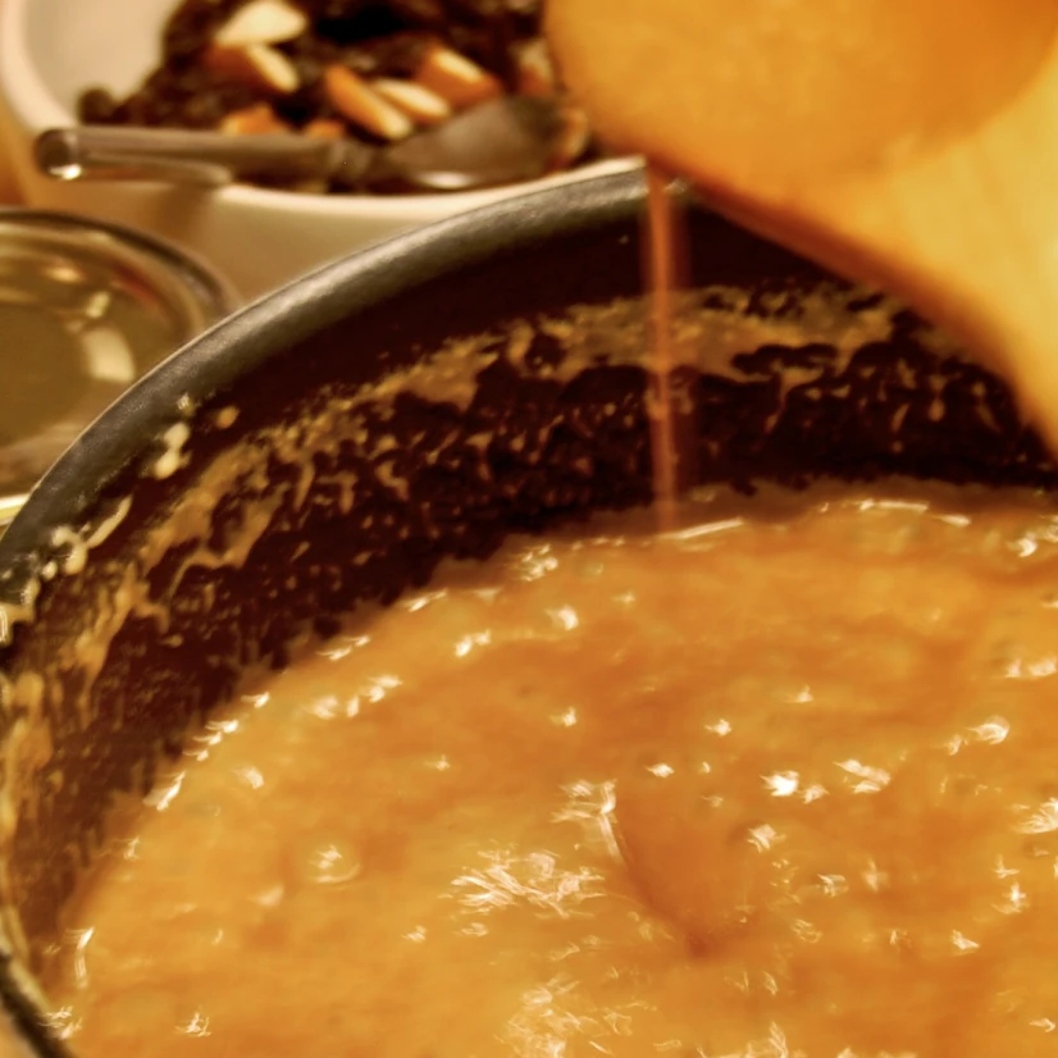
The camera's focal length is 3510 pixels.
Less than 20 centimetres from the camera: is that where the metal spoon in bowl located at [324, 165] is?
[a] No [b] Yes
[a]
Which is the far one, the surface at [860, 176] or the surface at [862, 575]?
[a] the surface at [862, 575] [b] the surface at [860, 176]
[a]
Which of the surface at [769, 81] or the surface at [483, 546] is the shorter distance from the camera?
[a] the surface at [769, 81] [b] the surface at [483, 546]
[a]
In three-dimensional space, how far apart are the surface at [862, 575] and the metal spoon in bowl located at [324, 165]?
[a] 13 centimetres [b] 7 centimetres
[a]
